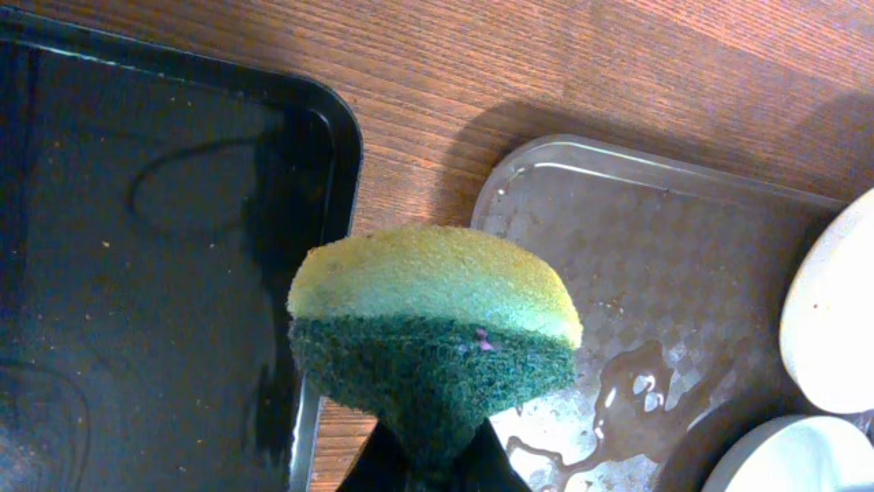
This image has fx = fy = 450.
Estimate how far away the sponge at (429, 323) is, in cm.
8.1
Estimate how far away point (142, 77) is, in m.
0.177
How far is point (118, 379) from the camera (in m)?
0.199
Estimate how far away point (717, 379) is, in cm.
30.9
